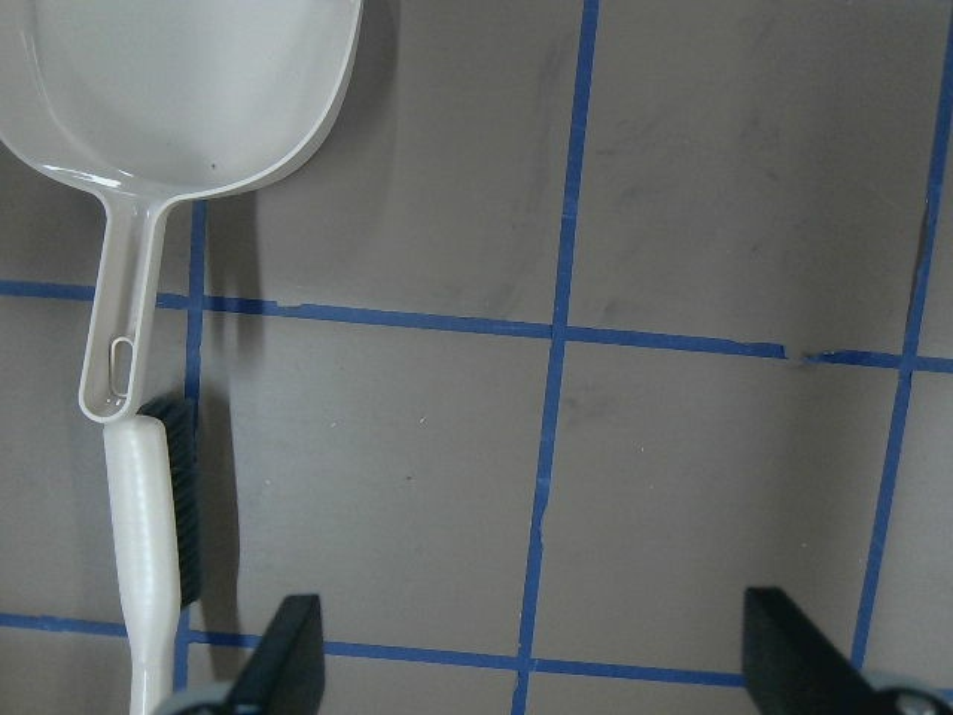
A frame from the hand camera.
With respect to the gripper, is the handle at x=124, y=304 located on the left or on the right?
Left.

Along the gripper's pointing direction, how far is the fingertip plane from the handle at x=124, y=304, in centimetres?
24.6 cm.

